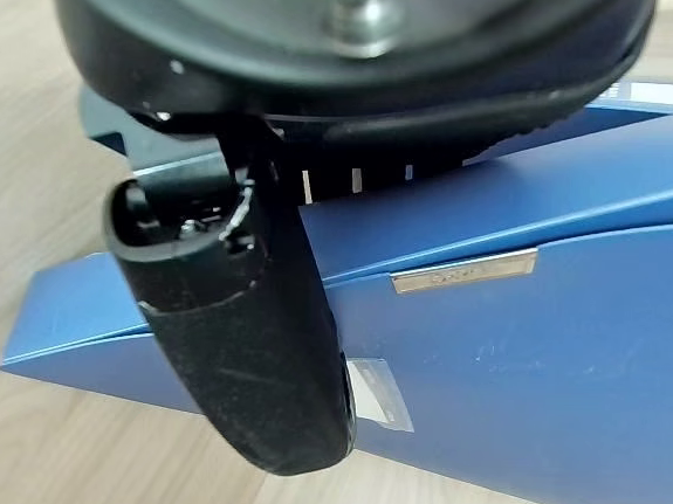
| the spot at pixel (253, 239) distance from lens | 0.061 m. |
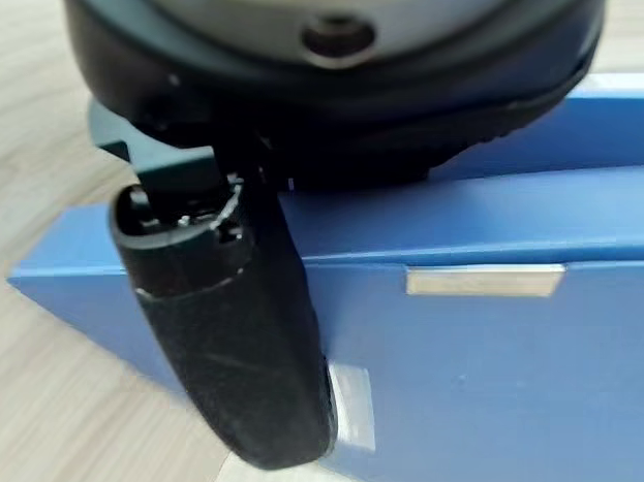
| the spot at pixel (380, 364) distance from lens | 0.106 m. |
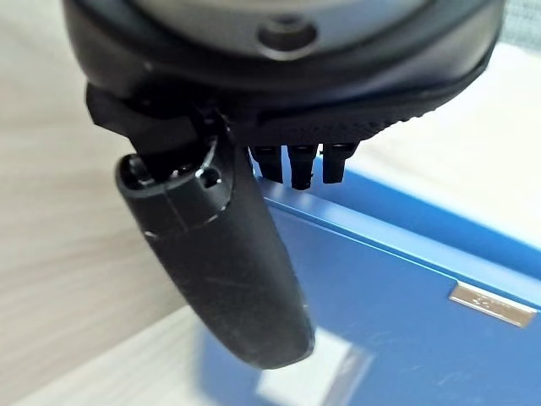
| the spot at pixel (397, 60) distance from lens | 0.047 m. |
